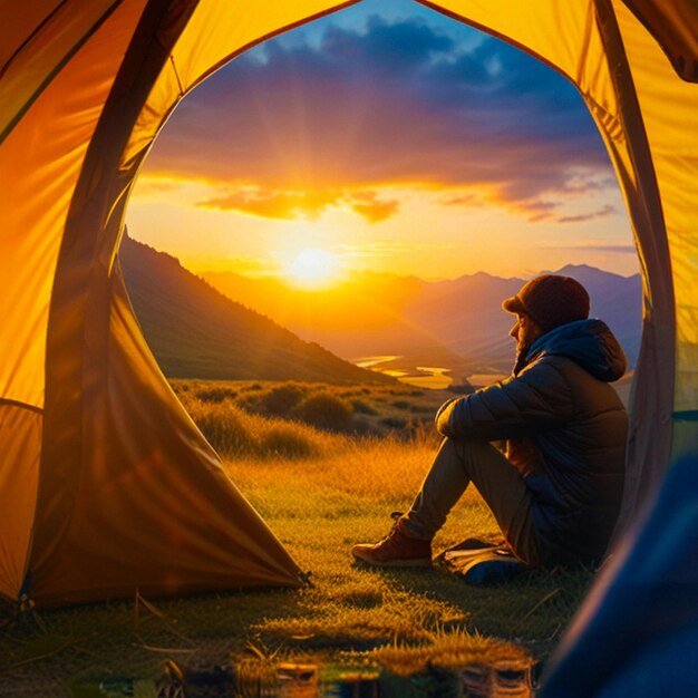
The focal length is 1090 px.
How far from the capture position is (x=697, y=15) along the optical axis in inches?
121

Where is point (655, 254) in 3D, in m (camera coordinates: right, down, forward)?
(1.11, -0.34, 3.96)

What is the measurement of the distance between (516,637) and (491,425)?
3.13 feet

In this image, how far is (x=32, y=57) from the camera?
3299 mm

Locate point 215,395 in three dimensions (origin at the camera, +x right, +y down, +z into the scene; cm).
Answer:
(-243, 84, 1988)

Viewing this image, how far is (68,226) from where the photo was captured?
436cm

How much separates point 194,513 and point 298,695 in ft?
4.36

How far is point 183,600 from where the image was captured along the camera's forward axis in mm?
4402

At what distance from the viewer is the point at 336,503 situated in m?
7.59

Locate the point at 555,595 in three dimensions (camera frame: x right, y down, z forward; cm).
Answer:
(83, 99, 439)

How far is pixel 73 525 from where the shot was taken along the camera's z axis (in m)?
4.34

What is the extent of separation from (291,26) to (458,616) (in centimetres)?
252

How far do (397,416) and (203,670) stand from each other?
56.8 ft

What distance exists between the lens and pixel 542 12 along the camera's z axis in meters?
4.40

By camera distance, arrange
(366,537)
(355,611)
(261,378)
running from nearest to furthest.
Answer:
(355,611)
(366,537)
(261,378)

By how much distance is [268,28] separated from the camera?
459 cm

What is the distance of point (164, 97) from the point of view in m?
4.43

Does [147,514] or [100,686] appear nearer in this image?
[100,686]

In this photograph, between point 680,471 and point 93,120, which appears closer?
point 680,471

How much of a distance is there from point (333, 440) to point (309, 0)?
752cm

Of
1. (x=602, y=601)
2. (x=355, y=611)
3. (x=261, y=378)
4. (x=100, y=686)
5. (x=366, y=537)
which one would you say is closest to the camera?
(x=602, y=601)

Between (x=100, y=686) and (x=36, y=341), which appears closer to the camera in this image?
(x=100, y=686)

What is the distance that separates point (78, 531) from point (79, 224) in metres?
1.22
